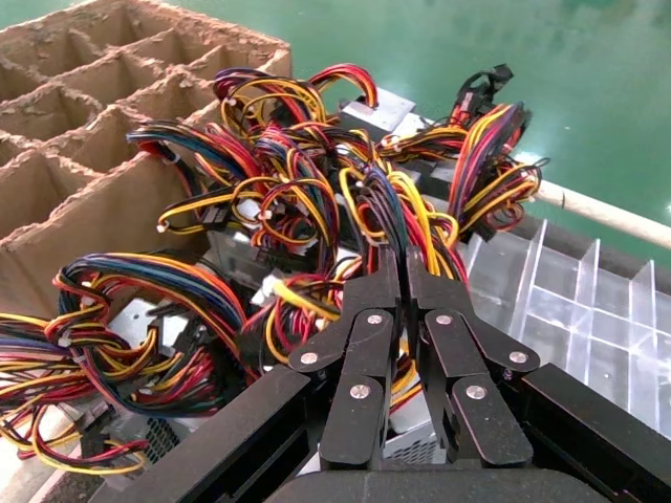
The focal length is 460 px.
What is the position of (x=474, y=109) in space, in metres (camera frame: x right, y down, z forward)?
(0.153, -0.156, 0.493)

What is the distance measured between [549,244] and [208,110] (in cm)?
50.4

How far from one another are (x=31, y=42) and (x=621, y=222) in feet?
2.627

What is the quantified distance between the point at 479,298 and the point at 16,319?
47.9cm

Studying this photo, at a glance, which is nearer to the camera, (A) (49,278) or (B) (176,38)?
(A) (49,278)

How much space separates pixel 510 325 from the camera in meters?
0.551

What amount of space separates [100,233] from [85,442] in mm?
179

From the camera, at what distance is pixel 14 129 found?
1.642 ft

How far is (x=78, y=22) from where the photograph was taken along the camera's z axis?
62.4cm

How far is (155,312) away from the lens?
346 millimetres

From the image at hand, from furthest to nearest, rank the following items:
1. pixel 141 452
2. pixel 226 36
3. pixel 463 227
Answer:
pixel 226 36, pixel 463 227, pixel 141 452

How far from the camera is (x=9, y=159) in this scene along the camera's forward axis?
459 mm

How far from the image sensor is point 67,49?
0.617m

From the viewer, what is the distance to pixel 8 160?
461 mm

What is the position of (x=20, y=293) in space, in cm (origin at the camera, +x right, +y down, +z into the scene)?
(-24.1, 3.3, 36.8)

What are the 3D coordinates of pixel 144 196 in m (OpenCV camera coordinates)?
(-0.175, -0.050, 0.434)

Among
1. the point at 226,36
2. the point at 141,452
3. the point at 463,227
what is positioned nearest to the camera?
the point at 141,452

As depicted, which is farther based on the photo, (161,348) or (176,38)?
(176,38)

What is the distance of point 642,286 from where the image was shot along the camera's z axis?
23.69 inches

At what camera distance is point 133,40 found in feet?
2.255

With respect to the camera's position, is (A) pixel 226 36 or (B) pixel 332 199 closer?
(B) pixel 332 199

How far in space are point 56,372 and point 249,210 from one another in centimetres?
20.4

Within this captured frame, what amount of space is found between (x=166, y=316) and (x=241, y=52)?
0.433m
